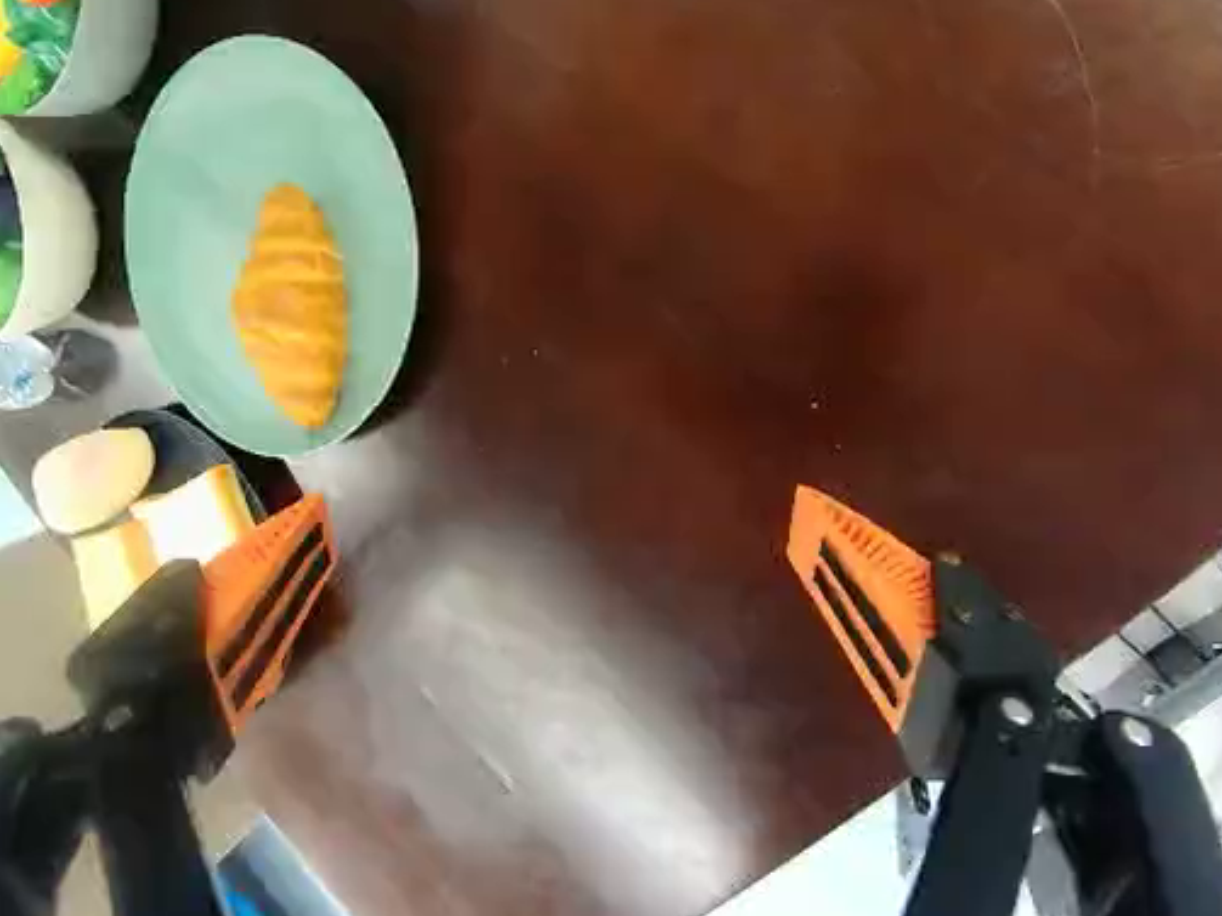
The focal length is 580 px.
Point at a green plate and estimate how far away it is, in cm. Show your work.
Pixel: (258, 112)
Opposite edges: (272, 37), (272, 455)
Span in pixels = 455 - 37 = 418 px
Physical span ≈ 25.0 cm
Depth = focal length * physical span / span in pixels = 580 * 25.0 / 418 = 34.7 cm
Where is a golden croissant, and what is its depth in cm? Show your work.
Pixel: (290, 292)
Opposite edges: (289, 185), (289, 416)
Span in pixels = 416 - 185 = 231 px
Physical span ≈ 13.3 cm
Depth = focal length * physical span / span in pixels = 580 * 13.3 / 231 = 33.4 cm
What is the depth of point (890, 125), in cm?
22.8
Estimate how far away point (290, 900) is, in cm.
171.7
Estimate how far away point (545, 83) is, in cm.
28.3
